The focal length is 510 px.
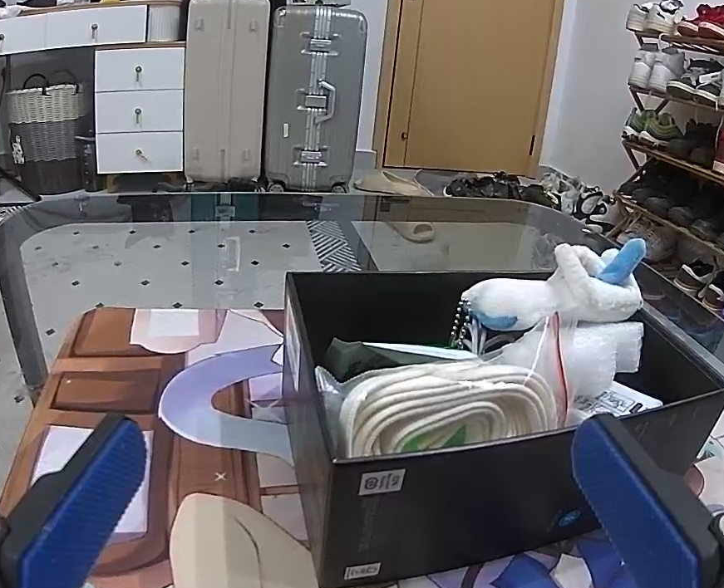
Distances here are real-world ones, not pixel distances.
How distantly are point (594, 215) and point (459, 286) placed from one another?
1.903 m

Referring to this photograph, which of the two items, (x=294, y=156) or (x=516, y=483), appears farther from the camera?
(x=294, y=156)

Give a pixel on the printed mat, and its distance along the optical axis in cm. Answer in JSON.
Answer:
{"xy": [165, 548], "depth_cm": 17.0}

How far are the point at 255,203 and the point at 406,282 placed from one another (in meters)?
0.366

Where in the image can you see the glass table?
(165,249)

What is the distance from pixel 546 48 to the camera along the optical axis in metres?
2.294

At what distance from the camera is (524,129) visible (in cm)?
250.4

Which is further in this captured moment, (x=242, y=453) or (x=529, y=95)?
(x=529, y=95)

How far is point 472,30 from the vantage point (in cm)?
218.2

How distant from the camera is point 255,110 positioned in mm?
1743

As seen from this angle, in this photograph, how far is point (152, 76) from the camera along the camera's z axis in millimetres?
1598

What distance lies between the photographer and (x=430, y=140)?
243.3 cm

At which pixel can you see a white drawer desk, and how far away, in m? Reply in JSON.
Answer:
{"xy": [115, 83], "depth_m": 1.573}

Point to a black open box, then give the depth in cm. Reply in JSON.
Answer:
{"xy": [448, 507], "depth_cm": 15.1}

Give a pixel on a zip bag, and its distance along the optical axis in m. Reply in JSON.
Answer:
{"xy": [448, 403], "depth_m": 0.159}

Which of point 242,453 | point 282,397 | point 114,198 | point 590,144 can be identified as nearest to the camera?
point 242,453

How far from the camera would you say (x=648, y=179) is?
166.1 centimetres

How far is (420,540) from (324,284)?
0.119 meters

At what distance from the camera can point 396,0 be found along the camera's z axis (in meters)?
2.046

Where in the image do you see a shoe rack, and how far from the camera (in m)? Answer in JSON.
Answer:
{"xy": [714, 116], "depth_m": 1.313}

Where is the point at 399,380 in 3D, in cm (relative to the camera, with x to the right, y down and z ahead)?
(1.2, 2.7, 15.8)

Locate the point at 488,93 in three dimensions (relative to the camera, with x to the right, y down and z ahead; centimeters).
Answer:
(63.6, -100.1, 236.4)

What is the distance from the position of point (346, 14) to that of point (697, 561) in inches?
73.63
